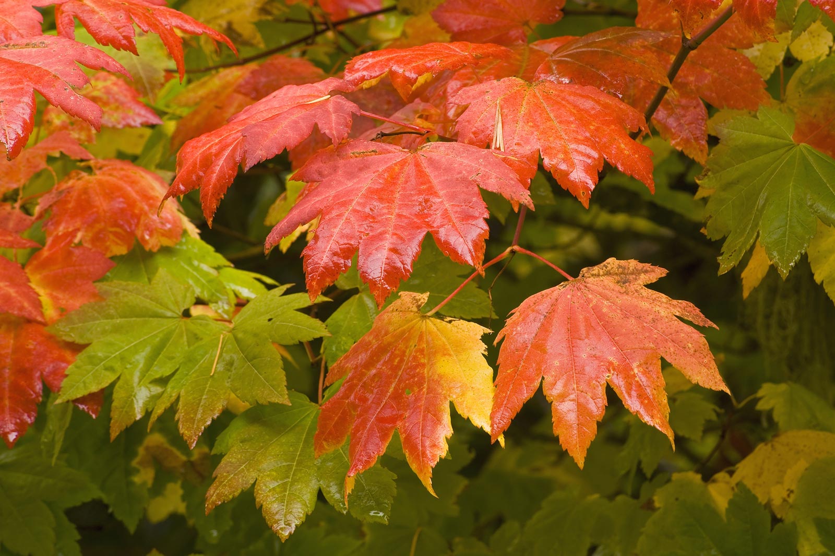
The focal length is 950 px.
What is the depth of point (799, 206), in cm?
35.6
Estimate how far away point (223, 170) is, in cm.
34.6
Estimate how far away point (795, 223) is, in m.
0.35
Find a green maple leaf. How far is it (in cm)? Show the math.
Location: (291, 468)
Edges: (216, 443), (390, 504)
Size in the image = √((390 − 216)² + (504 − 443)²) = 184 px
Physical size ≈ 7.0 cm
Distance = focal length × physical size / size in the image = 950 × 7.0 / 184 = 36.1 cm
